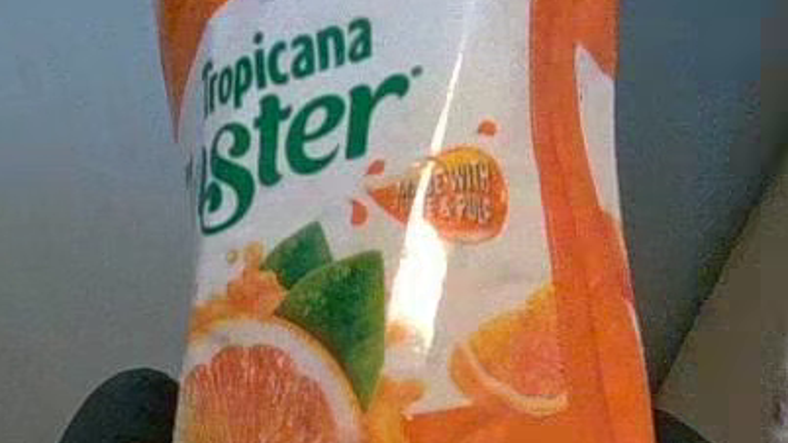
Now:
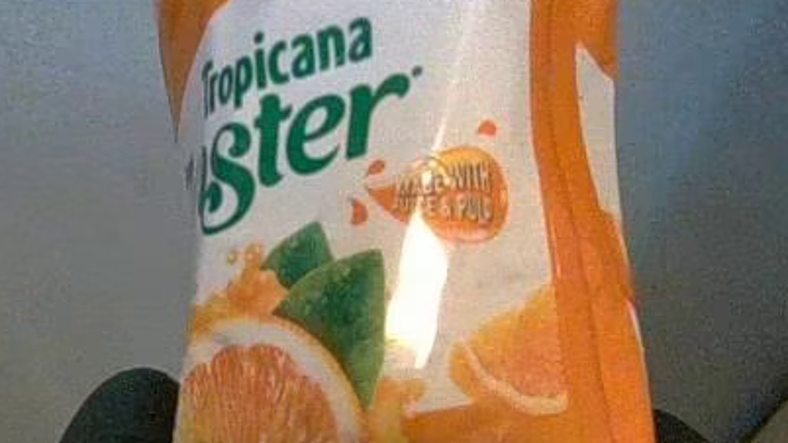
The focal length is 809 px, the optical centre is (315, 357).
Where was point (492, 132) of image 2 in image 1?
moved
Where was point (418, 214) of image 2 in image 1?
moved
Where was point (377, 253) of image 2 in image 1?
moved
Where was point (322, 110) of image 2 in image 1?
moved
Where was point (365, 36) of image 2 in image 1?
moved
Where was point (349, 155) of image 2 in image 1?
moved
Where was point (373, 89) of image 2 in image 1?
moved
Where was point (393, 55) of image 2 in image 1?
moved
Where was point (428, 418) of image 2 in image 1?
moved
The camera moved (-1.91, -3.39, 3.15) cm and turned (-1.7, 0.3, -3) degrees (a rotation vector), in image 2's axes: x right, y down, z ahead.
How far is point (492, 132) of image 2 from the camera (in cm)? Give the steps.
Same point in image 1: it moved, so can't triangulate
Estimated depth ~ 7.1 cm
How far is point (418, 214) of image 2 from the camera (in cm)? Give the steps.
Same point in image 1: it moved, so can't triangulate
Estimated depth ~ 7.0 cm
